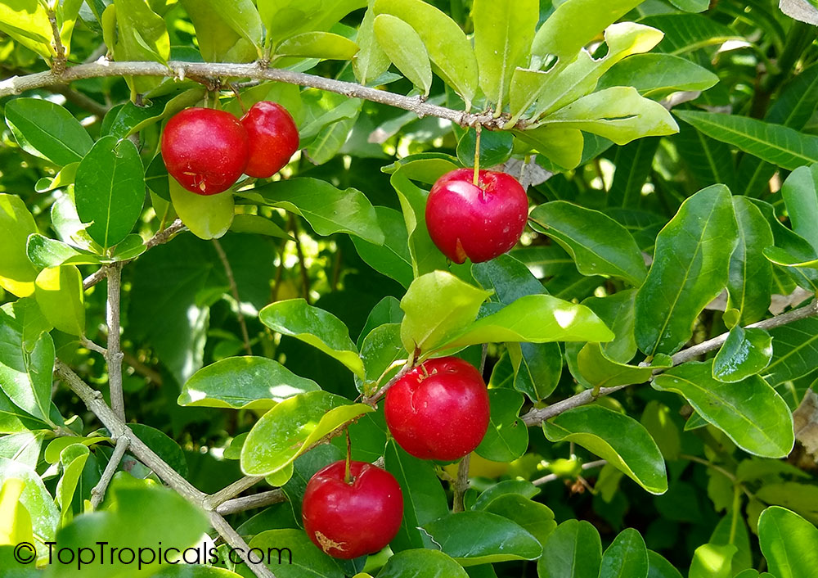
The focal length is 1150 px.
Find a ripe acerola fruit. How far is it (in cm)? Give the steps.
Position in the image: (476, 214)
Endpoints: (426, 223), (528, 204)
Span in the image = √((528 − 426)² + (223 − 204)²) = 104 px
Actual span ≈ 2.4 cm
Distance from the camera = focal length × actual span / span in the image = 1150 × 2.4 / 104 = 26.5 cm
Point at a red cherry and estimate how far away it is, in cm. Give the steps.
Position in the image: (438, 409)
Endpoints: (395, 439), (482, 380)
Span in the image = √((482 − 395)² + (439 − 380)²) = 105 px
Actual span ≈ 2.4 cm
Distance from the camera = focal length × actual span / span in the image = 1150 × 2.4 / 105 = 26.3 cm
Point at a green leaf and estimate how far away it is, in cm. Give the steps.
Position in the image: (535, 324)
Endpoints: (442, 344), (600, 321)
Span in the image = √((600 − 442)² + (344 − 321)²) = 160 px
Actual span ≈ 3.4 cm
Distance from the camera = focal length × actual span / span in the image = 1150 × 3.4 / 160 = 24.4 cm
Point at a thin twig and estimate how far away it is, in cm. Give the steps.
Position in the image: (114, 340)
Endpoints: (114, 263), (120, 420)
Span in the image = √((120 − 114)² + (420 − 263)²) = 157 px
Actual span ≈ 4.1 cm
Distance from the camera = focal length × actual span / span in the image = 1150 × 4.1 / 157 = 30.0 cm
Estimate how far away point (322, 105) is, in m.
0.339
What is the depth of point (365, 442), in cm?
31.7
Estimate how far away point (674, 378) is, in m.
0.287
